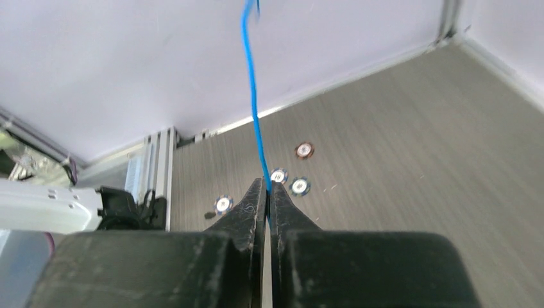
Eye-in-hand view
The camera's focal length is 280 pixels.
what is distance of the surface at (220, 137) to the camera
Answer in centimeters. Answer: 66.7
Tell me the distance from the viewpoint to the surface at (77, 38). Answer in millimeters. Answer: 533
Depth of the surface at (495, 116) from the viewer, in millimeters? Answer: 481
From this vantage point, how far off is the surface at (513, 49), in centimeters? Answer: 51.4
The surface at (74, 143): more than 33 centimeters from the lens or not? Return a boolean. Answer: True
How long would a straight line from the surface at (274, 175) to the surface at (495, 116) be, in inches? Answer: 16.0
